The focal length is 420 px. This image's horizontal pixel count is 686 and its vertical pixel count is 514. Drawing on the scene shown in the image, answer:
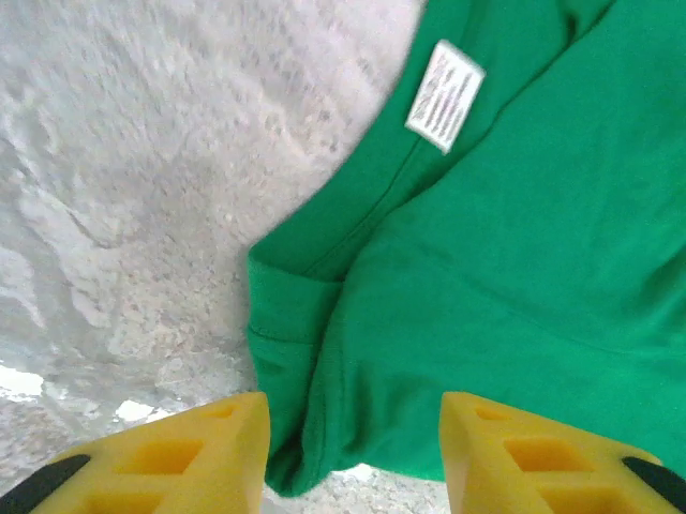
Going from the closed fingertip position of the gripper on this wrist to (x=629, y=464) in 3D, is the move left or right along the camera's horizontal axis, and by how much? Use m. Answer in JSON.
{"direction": "right", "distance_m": 0.040}

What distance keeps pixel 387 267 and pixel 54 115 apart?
0.334ft

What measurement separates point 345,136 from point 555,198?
0.094 meters

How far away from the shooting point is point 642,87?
18.4 cm

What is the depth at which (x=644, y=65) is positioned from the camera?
7.20 inches

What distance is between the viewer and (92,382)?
0.377 feet

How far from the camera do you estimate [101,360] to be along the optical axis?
115 mm

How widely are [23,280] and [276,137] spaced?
0.076 metres

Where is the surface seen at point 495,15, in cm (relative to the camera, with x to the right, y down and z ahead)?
(5.3, -8.7, 15.0)

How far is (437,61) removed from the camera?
0.470 ft

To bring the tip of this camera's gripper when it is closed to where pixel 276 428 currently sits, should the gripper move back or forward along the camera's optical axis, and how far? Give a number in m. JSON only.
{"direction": "forward", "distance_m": 0.042}

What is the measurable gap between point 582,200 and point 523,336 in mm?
63

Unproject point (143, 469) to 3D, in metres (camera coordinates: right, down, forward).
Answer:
(-0.033, 0.034, 0.067)

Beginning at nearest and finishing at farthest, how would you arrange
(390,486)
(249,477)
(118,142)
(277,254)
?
1. (249,477)
2. (118,142)
3. (277,254)
4. (390,486)

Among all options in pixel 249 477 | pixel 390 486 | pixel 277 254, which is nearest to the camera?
pixel 249 477

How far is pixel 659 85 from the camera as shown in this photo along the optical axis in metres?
0.187

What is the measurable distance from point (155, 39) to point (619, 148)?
18.4 centimetres

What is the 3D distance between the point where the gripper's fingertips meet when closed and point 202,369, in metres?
0.057

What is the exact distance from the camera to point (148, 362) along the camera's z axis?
4.73 inches

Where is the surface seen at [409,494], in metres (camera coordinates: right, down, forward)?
(0.025, 0.094, 0.166)

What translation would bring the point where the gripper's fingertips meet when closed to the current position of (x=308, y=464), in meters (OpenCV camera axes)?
(-0.014, 0.031, 0.041)

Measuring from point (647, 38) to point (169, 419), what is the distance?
23.2cm

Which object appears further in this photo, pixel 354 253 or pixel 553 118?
pixel 553 118

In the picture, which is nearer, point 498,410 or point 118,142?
point 498,410

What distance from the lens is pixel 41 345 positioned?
10.9 cm

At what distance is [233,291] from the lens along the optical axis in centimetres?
12.7

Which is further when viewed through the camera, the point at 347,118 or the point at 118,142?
the point at 347,118
